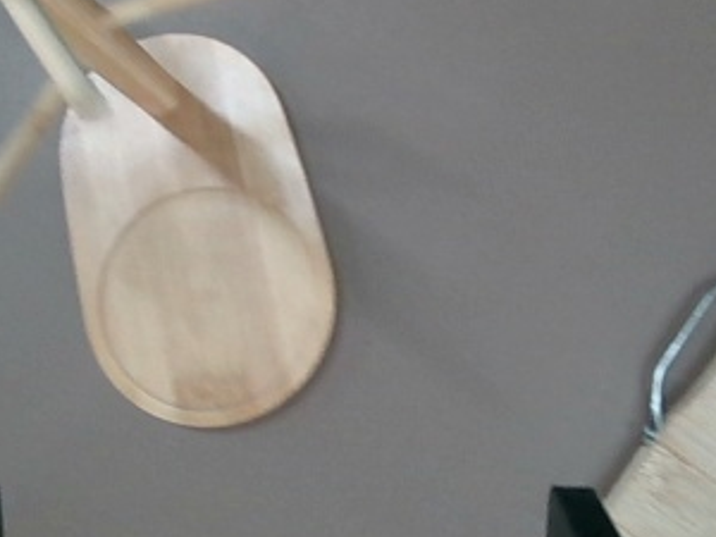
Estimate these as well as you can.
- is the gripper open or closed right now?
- Looks open.
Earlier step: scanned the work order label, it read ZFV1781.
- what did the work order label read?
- The work order label read ZFV1781.
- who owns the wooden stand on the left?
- Can't tell from the photo who owns it.
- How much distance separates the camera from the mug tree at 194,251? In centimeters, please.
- Approximately 50 cm.
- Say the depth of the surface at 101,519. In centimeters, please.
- Approximately 51 cm.
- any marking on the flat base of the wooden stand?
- Yes, there's a round, ring-edged outline on its lower part.
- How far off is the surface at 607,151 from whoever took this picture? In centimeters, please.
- Approximately 50 cm.
